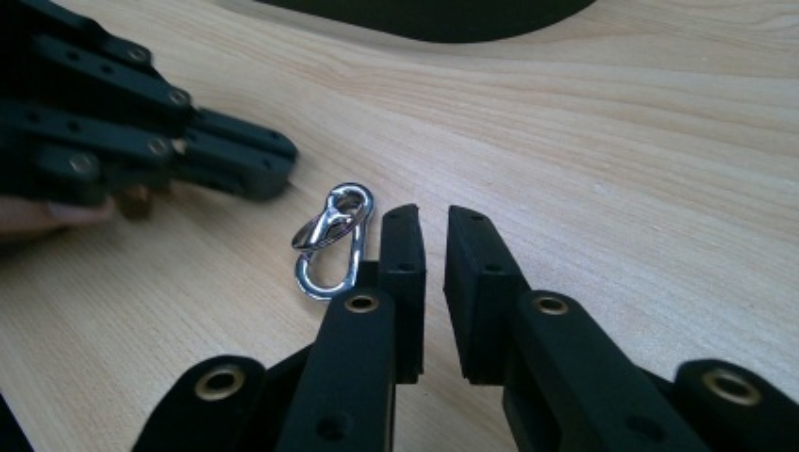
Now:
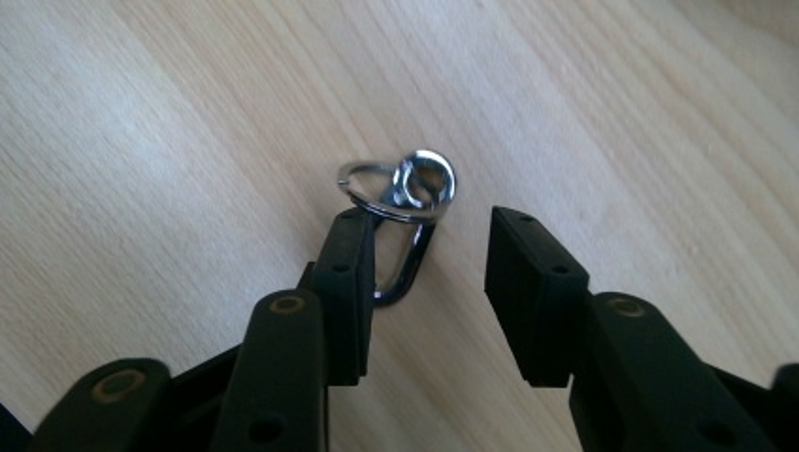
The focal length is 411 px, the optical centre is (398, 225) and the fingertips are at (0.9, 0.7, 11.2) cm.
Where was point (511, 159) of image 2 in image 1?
[414, 172]
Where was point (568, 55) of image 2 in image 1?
[431, 107]
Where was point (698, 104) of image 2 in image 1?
[541, 89]
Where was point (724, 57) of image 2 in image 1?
[543, 62]
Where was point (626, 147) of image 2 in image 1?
[500, 132]
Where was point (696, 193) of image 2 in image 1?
[578, 132]
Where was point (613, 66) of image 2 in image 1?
[465, 99]
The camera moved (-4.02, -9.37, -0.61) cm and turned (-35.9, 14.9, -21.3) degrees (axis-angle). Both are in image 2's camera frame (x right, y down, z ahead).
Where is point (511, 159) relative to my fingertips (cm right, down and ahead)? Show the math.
Same point in image 1: (414, 172)
Lens distortion: small
With the camera's turn undone = (414, 172) rotated by (35.9, -14.9, 21.3) degrees = (378, -169)
Parallax in y = -169 − 159 = -328 px
Pixels from centre = -169 − 225 = -394 px
Depth = (focal length × move down − pixels from centre × move ahead) / parallax = (411 × (-9.37) − (-394) × (-0.61)) / (-328) = (-3851.07 − 240.34) / (-328) = -4091.41 / (-328) = 12.5 cm
Right of the camera = (x − centre x) × depth / focal length = (511 − 398) × 12.5 / 411 = 3.4 cm
Down from the camera = (y − centre y) × depth / focal length = (159 − 225) × 12.5 / 411 = -2.0 cm
From the fingertips = (right, down, depth) − fingertips = (3.4, -2.0, 12.5) − (0.9, 0.7, 11.2) = (2.5, -2.7, 1.3) cm
Between the fingers? no
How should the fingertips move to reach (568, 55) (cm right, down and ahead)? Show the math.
Same point in image 1: (431, 107)
Lens distortion: small
With the camera's turn undone = (431, 107) rotated by (35.9, -14.9, 21.3) degrees = (440, -277)
Parallax in y = -277 − 55 = -332 px
Pixels from centre = -277 − 225 = -502 px
Depth = (focal length × move down − pixels from centre × move ahead) / parallax = (411 × (-9.37) − (-502) × (-0.61)) / (-332) = (-3851.07 − 306.22) / (-332) = -4157.29 / (-332) = 12.5 cm
Right of the camera = (x − centre x) × depth / focal length = (568 − 398) × 12.5 / 411 = 5.2 cm
Down from the camera = (y − centre y) × depth / focal length = (55 − 225) × 12.5 / 411 = -5.2 cm
From the fingertips = (right, down, depth) − fingertips = (5.2, -5.2, 12.5) − (0.9, 0.7, 11.2) = (4.3, -5.9, 1.3) cm
Between the fingers? no
